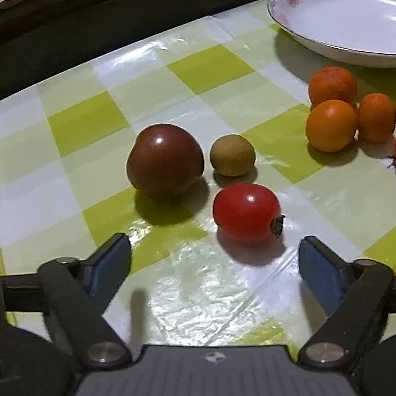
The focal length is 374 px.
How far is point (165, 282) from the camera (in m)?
0.171
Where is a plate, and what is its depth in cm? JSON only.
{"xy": [367, 53], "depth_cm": 23.5}
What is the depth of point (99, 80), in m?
0.311
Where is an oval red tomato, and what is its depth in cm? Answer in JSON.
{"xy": [247, 213], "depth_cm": 17.0}
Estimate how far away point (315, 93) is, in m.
0.239
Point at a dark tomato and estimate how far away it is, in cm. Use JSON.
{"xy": [165, 160], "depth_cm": 19.2}
